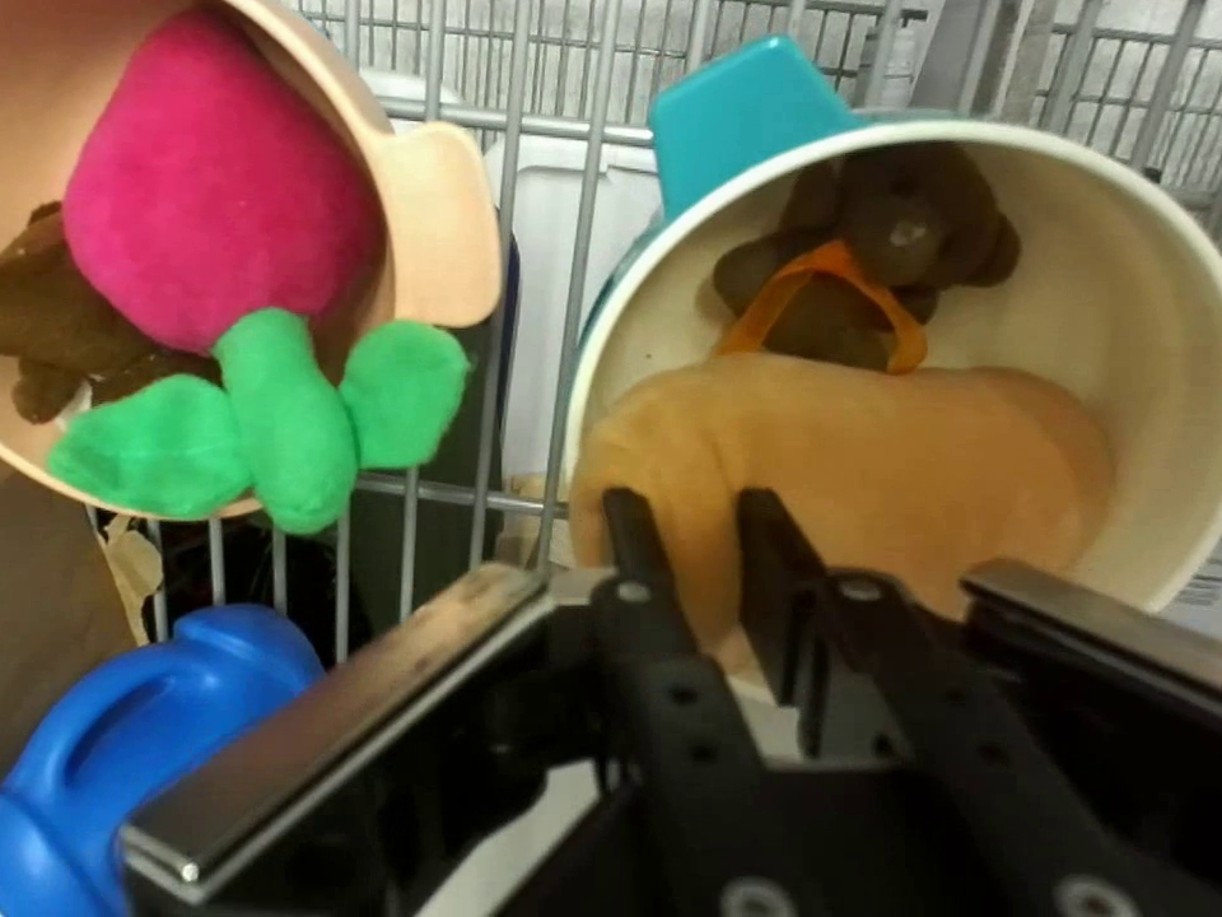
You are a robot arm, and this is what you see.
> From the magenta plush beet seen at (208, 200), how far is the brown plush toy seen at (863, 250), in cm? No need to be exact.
13
